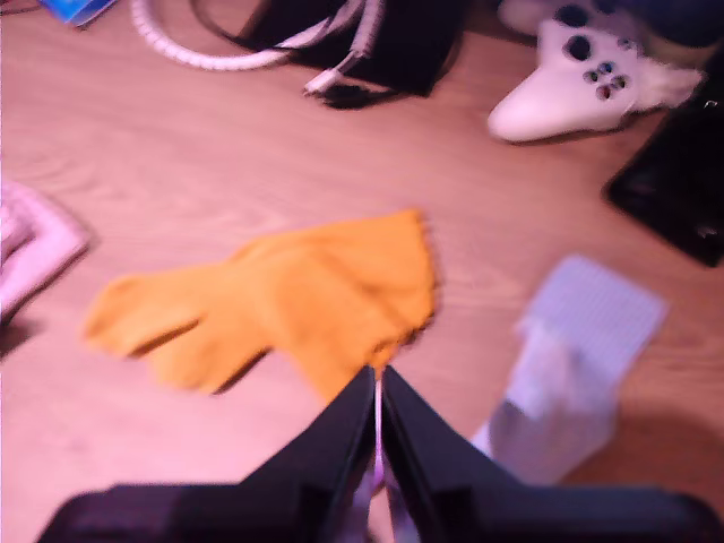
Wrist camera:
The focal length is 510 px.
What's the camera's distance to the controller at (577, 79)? 37.2 cm
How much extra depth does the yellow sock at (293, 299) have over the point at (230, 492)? 25.4 cm
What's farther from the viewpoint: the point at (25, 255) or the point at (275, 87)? the point at (275, 87)
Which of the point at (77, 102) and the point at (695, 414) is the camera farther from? the point at (77, 102)
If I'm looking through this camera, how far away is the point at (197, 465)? 31.2 cm
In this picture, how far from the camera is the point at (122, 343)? 32.5 cm
